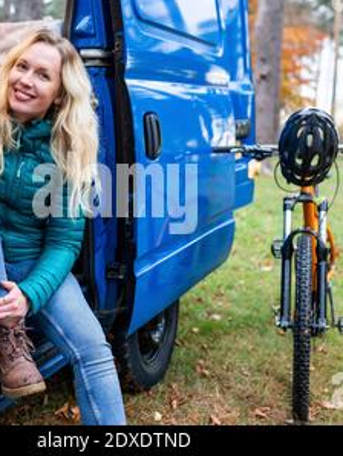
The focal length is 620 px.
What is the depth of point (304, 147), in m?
2.63
